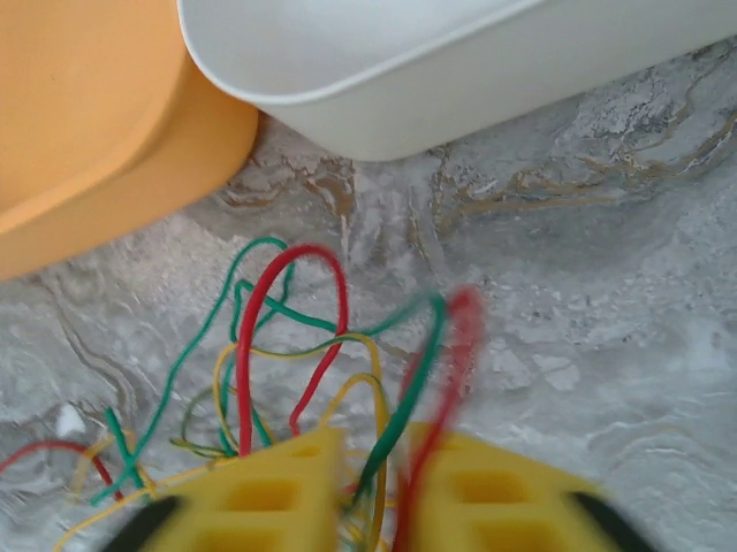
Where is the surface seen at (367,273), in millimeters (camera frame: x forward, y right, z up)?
(195, -1, 1)

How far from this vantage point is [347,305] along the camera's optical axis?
19.7 cm

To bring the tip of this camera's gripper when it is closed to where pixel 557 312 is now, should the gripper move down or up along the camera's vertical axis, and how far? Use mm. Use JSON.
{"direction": "up", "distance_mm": 22}

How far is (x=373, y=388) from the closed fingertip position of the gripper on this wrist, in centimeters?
9.3

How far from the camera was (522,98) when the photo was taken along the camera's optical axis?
0.516 ft

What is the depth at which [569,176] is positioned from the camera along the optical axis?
170 millimetres

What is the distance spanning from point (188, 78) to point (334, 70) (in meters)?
0.078

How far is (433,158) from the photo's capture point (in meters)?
0.191

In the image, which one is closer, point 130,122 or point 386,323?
point 386,323

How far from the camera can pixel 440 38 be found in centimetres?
11.4

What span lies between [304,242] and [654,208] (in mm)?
141

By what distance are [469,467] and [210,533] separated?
3.9cm

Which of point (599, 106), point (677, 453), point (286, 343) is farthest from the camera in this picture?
point (286, 343)

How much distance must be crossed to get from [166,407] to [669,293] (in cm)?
22.6

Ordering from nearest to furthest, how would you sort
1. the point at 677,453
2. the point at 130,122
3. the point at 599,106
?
the point at 677,453 < the point at 599,106 < the point at 130,122

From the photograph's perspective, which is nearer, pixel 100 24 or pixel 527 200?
pixel 527 200

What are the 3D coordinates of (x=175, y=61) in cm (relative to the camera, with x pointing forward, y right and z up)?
(15.1, -6.6, 7.3)

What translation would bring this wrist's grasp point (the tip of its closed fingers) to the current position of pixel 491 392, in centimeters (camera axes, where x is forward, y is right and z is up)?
(7.7, 4.5, -0.9)

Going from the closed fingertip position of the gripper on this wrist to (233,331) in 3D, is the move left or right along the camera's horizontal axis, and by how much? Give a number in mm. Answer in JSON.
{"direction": "left", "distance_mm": 67}

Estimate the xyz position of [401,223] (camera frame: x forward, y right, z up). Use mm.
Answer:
(192, 13, 23)

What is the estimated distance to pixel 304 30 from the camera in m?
0.215

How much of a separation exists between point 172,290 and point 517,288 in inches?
6.73

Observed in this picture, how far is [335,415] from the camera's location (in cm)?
19.2

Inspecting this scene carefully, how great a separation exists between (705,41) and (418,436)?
0.551ft

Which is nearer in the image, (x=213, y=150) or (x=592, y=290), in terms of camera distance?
(x=592, y=290)

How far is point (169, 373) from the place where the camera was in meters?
0.227

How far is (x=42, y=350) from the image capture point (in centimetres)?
26.4
